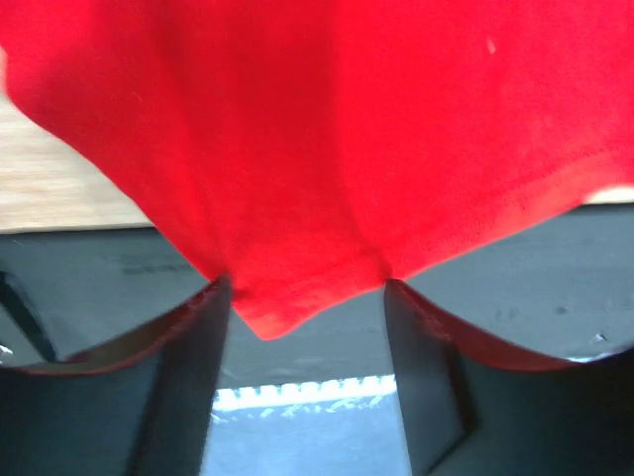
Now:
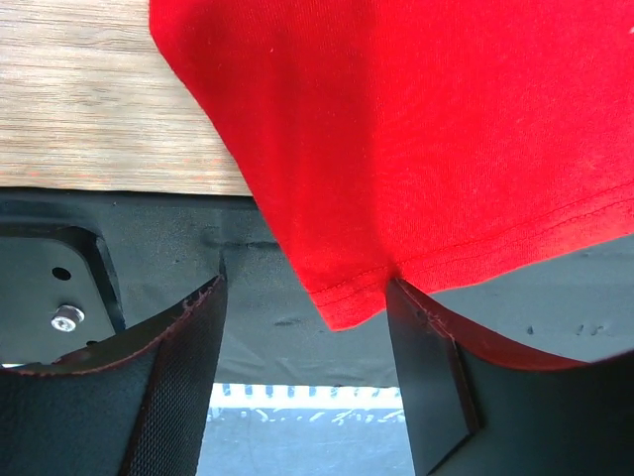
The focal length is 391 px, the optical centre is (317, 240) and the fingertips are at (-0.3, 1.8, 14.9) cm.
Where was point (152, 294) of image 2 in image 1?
[78, 321]
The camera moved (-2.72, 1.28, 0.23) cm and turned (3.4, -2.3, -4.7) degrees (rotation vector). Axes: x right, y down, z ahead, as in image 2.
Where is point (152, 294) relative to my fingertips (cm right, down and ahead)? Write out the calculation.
In image 1: (78, 321)
Lens distortion: small
Corrected for the turn = (78, 321) rotated by (-3.4, 2.3, 4.7) degrees = (90, 324)
Disparity in x = 90 - 152 = -62 px
Pixels from centre = 90 - 317 = -227 px
Depth = (focal length * move right - pixels from centre * move ahead) / disparity = (391 * (-2.72) - (-227) * 0.23) / (-62) = (-1063.52 - (-52.21)) / (-62) = -1011.31 / (-62) = 16.3 cm
Right of the camera = (x - centre x) * depth / focal length = (152 - 317) * 16.3 / 391 = -6.9 cm
Down from the camera = (y - centre y) * depth / focal length = (294 - 240) * 16.3 / 391 = 2.3 cm
From the fingertips = (right, down, depth) - fingertips = (-6.9, 2.3, 16.3) - (-0.3, 1.8, 14.9) = (-6.6, 0.5, 1.4) cm
Between the fingers? no
